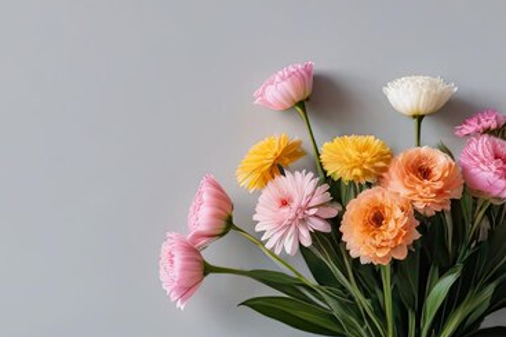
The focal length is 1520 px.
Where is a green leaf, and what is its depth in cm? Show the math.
Pixel: (297, 315)
Edges: (240, 303), (343, 330)
Apparent span = sqrt((343 - 240)^2 + (330 - 303)^2) = 106 px
Actual span: about 9.8 cm
Distance = focal length * actual span / apparent span = 1520 * 9.8 / 106 = 140.5 cm
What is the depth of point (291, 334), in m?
1.450
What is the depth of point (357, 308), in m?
1.362
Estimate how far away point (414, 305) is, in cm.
134.1
